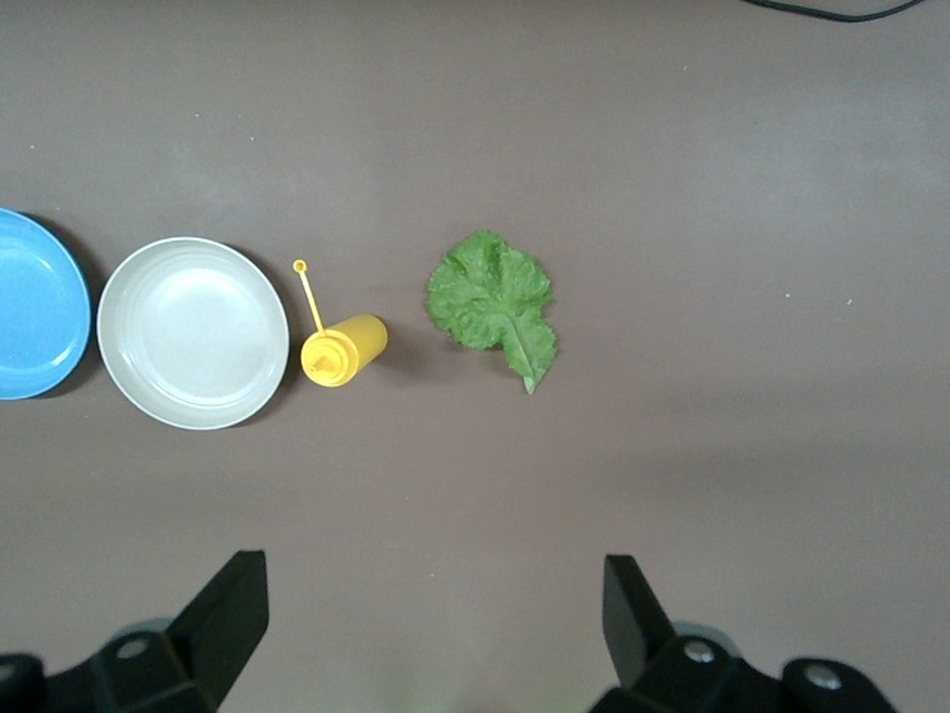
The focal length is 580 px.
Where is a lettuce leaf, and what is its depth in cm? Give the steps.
Location: (490, 290)
Opposite edges: (442, 262), (556, 342)
Apparent size = sqrt((556 - 442)**2 + (342 - 262)**2) = 139 px
Physical size ~ 14.2 cm
Distance = focal length * physical size / apparent size = 580 * 14.2 / 139 = 59.3 cm
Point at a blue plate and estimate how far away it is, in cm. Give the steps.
Location: (45, 296)
Opposite edges: (45, 229), (45, 391)
Apparent size = 391 - 229 = 162 px
Physical size ~ 16.7 cm
Distance = focal length * physical size / apparent size = 580 * 16.7 / 162 = 59.8 cm
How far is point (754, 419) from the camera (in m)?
0.610
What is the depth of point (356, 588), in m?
0.654
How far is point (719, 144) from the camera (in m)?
0.564
